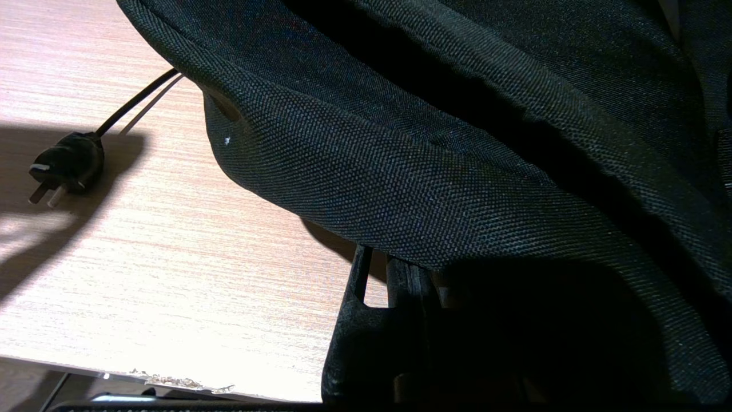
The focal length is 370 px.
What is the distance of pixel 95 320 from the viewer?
8.11 inches

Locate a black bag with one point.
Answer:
(457, 143)

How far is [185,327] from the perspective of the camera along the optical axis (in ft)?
0.675

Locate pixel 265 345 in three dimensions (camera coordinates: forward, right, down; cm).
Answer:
(20.2, -5.5, 7.3)

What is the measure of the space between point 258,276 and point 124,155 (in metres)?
0.136

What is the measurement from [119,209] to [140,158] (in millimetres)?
41

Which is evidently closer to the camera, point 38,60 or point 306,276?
point 306,276

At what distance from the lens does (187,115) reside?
0.911 feet

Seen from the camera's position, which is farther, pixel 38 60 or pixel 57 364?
pixel 38 60

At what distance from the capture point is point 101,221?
234 millimetres

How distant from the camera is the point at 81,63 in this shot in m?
0.301

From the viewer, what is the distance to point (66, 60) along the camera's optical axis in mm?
301

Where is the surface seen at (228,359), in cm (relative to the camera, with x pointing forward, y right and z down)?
(19.9, -7.4, 7.9)

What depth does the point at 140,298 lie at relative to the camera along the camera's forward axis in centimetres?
21.2

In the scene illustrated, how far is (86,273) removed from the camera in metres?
0.218

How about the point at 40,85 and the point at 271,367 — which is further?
the point at 40,85

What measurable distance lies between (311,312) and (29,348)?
150 mm

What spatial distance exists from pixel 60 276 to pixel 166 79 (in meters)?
0.160
